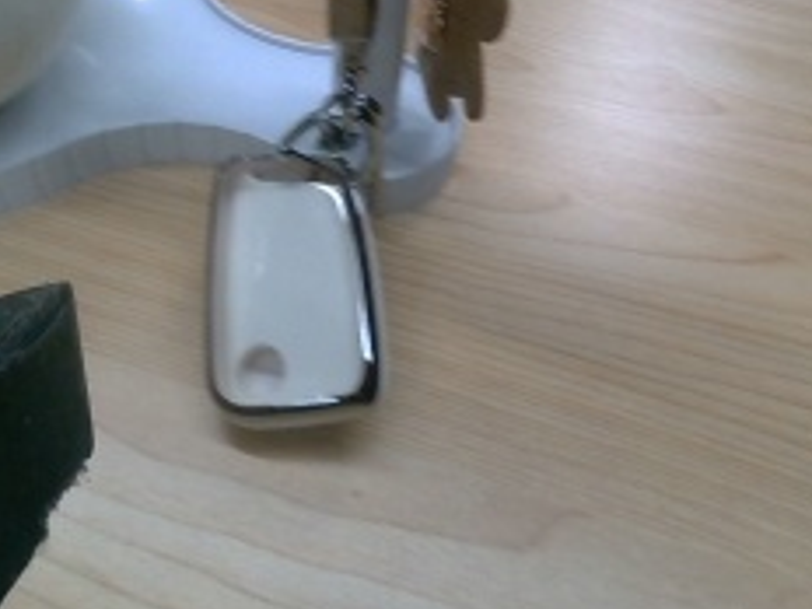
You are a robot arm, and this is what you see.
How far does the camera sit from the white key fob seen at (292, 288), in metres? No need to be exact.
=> 0.17 metres or so.
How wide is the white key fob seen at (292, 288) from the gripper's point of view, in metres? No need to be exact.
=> I'd say 0.04 metres.
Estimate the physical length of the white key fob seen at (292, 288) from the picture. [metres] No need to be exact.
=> It's about 0.06 metres long.
